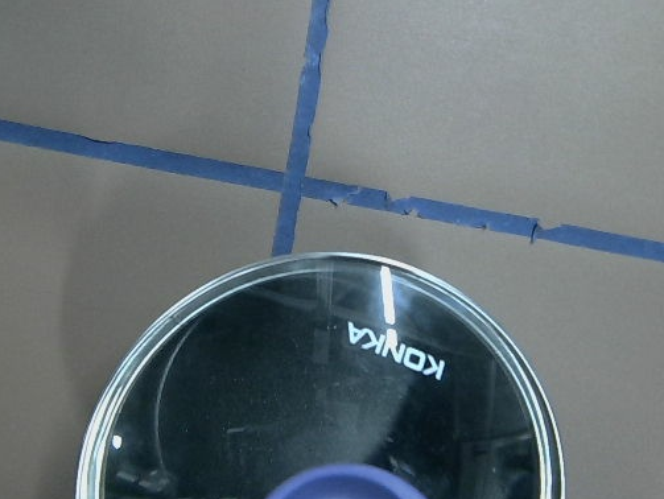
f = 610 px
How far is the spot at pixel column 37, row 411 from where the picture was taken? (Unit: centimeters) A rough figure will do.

29 centimeters

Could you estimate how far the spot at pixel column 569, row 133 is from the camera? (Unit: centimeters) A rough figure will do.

32 centimeters

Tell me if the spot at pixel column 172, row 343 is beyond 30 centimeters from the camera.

no

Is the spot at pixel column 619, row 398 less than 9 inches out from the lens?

no

